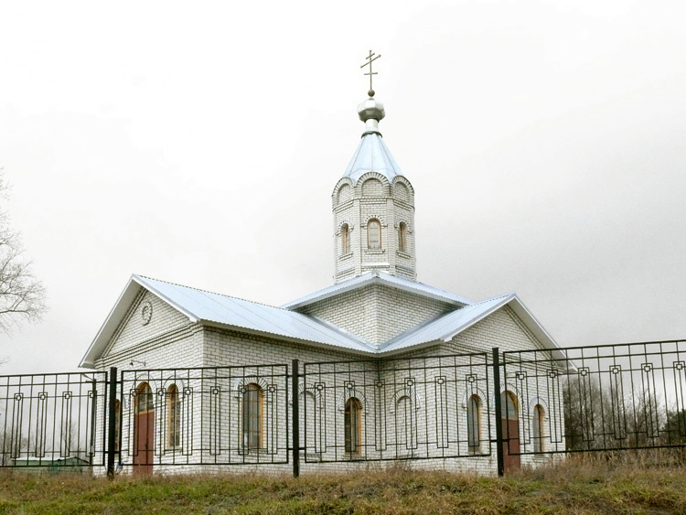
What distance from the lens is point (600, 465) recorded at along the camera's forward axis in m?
8.98

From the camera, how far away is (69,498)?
872cm

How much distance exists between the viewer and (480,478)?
27.1 feet

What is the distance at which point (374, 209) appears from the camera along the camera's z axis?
67.6ft

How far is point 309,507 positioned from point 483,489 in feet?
5.61

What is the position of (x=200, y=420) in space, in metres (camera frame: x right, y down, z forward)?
(-2.55, 2.92, 14.27)

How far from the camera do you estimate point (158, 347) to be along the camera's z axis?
1609 centimetres

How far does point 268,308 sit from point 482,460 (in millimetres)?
5834

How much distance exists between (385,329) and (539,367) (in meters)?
4.01

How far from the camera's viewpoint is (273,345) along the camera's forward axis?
52.0 ft

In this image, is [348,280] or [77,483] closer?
[77,483]

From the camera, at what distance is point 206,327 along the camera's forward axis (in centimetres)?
1484

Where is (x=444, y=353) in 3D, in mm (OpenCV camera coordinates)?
(2154, 2028, 16781)

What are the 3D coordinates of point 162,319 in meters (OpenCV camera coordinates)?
(-3.67, 1.26, 16.16)

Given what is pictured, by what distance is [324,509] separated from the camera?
25.0ft

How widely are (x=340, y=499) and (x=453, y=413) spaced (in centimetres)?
931

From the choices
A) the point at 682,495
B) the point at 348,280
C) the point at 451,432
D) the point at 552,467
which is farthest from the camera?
the point at 348,280

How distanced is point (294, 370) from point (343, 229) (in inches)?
454

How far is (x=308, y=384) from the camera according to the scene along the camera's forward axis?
51.5 feet

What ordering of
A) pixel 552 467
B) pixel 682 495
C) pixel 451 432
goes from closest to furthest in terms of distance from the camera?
pixel 682 495 → pixel 552 467 → pixel 451 432

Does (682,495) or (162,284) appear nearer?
(682,495)

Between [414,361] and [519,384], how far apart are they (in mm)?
2846

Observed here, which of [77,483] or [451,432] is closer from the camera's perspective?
[77,483]
